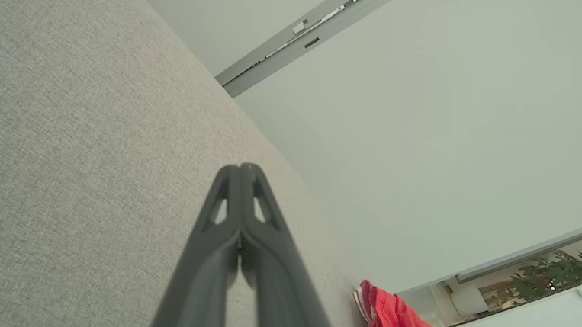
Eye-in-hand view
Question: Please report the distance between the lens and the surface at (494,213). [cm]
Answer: 123.4

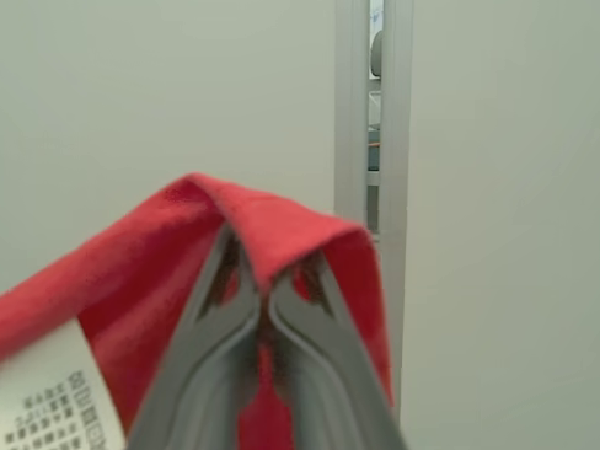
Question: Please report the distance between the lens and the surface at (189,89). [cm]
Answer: 71.7

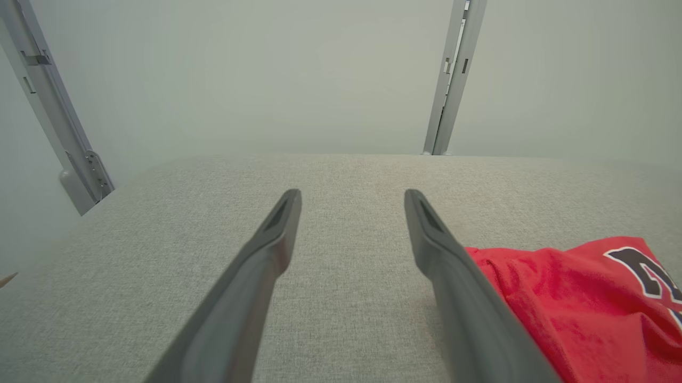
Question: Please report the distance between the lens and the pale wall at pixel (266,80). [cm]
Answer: 66.0

